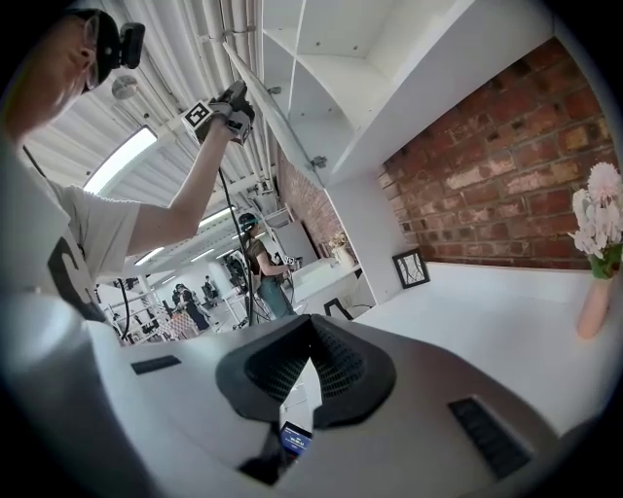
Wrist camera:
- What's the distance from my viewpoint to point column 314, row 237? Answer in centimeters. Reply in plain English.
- Relative to the camera, point column 314, row 237 sits at a depth of 240.2cm.
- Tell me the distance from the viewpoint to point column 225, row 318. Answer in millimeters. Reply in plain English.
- In this image, the depth of point column 225, row 318 is roughly 3525mm.
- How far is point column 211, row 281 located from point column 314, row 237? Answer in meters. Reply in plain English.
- As the crow flies, point column 211, row 281 to point column 314, row 237 is 3.554m.
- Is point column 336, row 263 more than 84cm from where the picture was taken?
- Yes
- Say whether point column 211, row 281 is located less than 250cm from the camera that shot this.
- No
